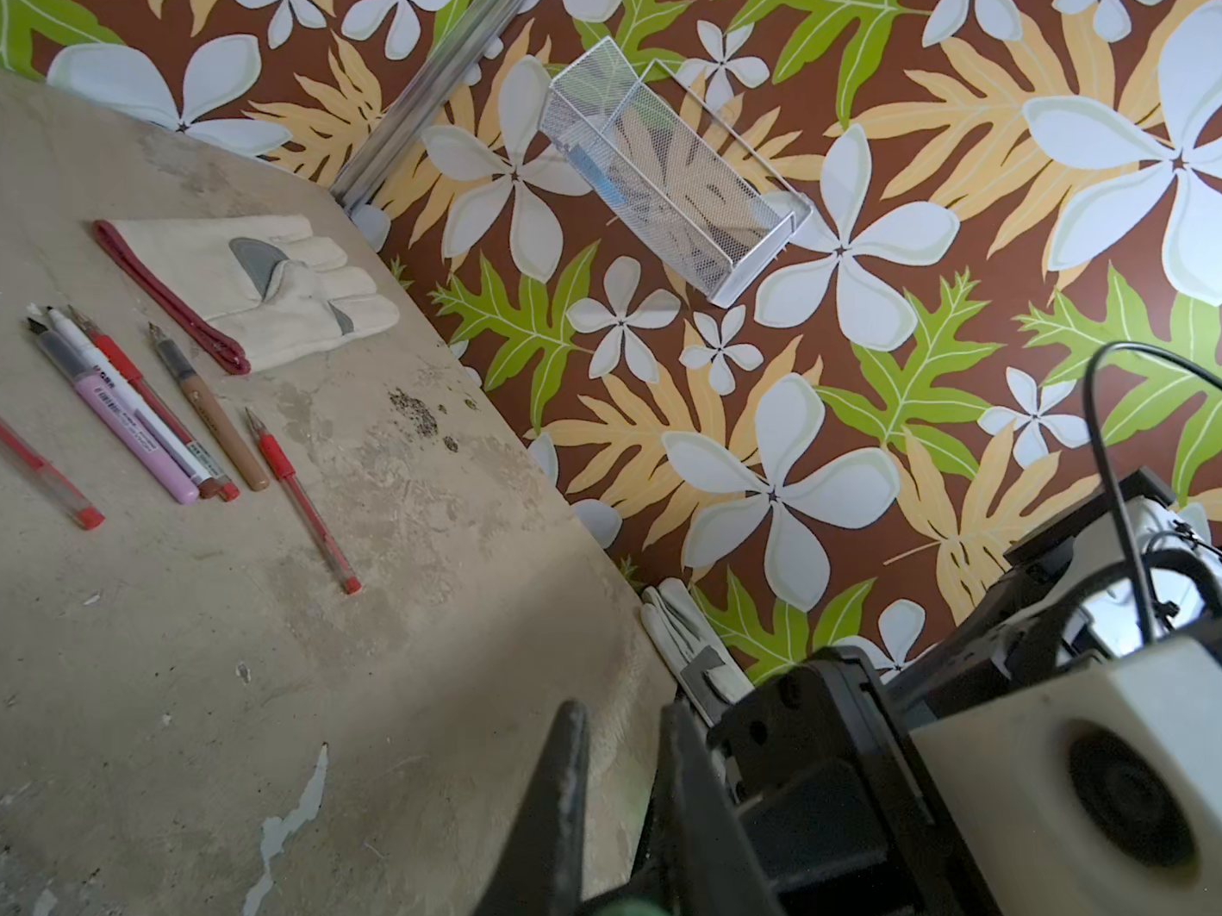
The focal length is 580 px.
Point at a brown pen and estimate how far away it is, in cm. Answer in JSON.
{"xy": [196, 389], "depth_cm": 36.0}
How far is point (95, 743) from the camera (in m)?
0.224
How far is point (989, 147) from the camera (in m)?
0.608
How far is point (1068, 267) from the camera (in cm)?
59.9
